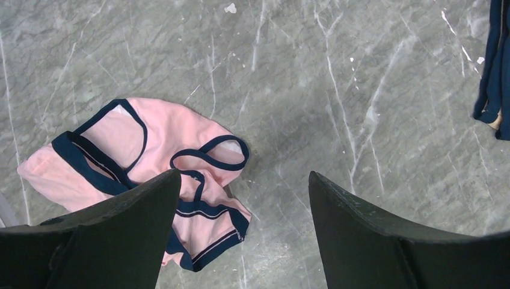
Q1. If the underwear at (145,136) is the target, which direction of camera turn would worsen the aim, right or left?
A1. Right

Q2. Suppose the image is cut down the middle and the two halves trade places. Would the underwear at (145,136) then sit in the left-hand half?
A2. No

Q3. To hold on to the part of the fabric at (491,112) with a single half-width crop, which side should I cut away, left or right?
A3. Left

